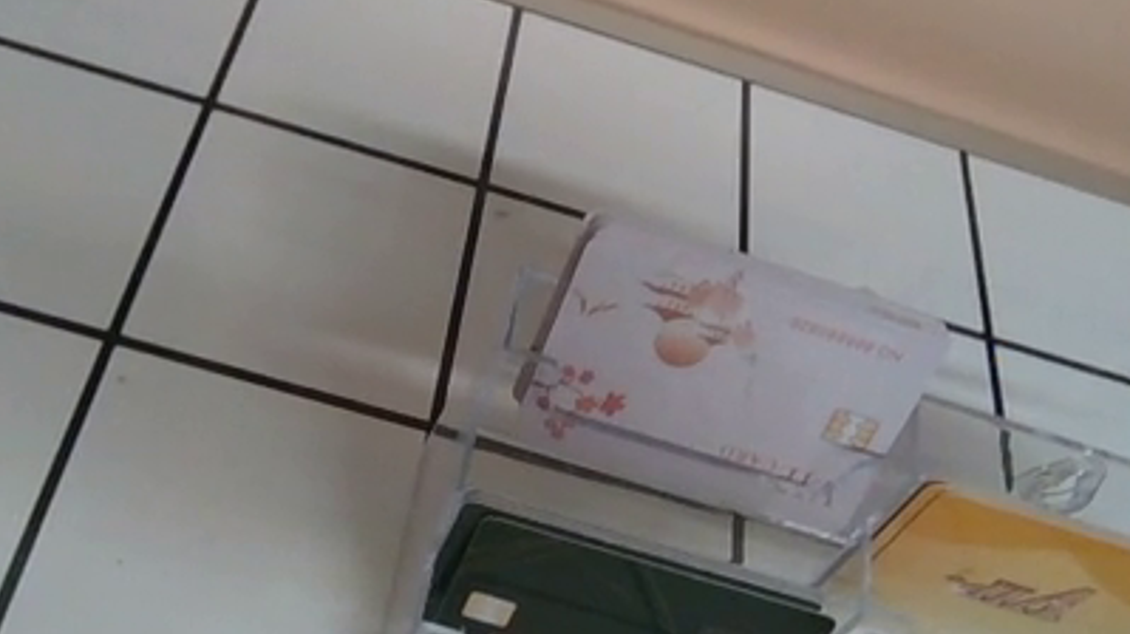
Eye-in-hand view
If you crop this photo from the top edge downward, is the orange card at 1057,592 the last of the two to be cut away, compared with the pale card at 717,358?
Answer: yes
If the image is read out row by row starting from the top, is the orange card at 1057,592 reached after the pale card at 717,358?
Answer: yes
Which has fewer pixel columns between it and the image's left edge: the orange card at 1057,592 or the pale card at 717,358?
Answer: the pale card
